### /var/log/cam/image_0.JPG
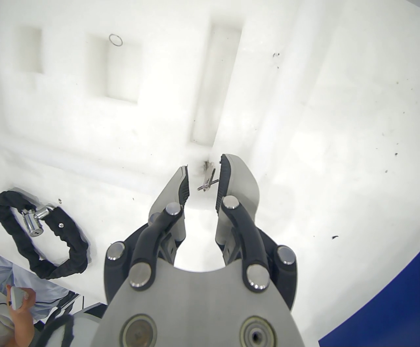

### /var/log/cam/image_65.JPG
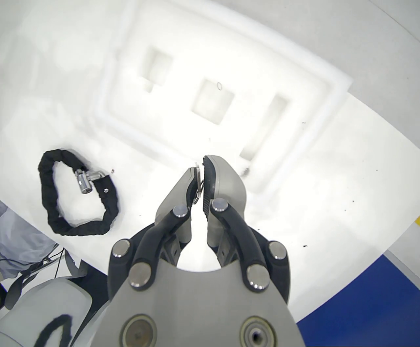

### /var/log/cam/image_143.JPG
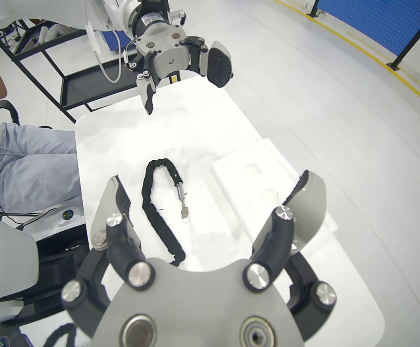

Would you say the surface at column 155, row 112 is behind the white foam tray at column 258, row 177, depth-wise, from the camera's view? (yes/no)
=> Yes.
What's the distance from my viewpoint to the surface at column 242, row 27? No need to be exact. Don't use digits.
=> Two thousand ninety millimetres.
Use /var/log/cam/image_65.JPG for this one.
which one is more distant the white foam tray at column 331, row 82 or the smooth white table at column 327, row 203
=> The smooth white table.
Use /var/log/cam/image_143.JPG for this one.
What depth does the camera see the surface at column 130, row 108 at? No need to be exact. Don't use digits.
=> Six hundred fourteen millimetres.
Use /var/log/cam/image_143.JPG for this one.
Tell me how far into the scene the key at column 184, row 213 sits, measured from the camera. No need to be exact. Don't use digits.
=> Four hundred thirty-one millimetres.
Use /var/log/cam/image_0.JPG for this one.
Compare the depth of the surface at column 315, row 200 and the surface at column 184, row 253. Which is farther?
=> The surface at column 184, row 253.
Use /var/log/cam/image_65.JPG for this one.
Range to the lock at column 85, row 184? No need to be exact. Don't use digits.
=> Two hundred eighty-five millimetres.
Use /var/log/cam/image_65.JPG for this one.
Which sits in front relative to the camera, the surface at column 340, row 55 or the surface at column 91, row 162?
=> The surface at column 340, row 55.
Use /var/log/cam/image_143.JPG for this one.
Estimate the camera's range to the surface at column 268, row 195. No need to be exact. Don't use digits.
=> Four hundred eighteen millimetres.
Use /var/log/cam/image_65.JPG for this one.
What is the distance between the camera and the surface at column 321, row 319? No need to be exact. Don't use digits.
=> Three hundred four millimetres.
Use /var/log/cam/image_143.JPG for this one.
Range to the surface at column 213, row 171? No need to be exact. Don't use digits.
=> Four hundred fifty-six millimetres.
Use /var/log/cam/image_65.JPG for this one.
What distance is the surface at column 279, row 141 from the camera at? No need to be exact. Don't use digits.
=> Two hundred seventeen millimetres.
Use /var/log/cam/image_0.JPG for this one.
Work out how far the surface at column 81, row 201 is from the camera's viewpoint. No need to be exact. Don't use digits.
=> Two hundred twenty-nine millimetres.
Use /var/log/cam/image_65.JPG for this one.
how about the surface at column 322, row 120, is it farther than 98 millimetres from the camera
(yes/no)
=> Yes.
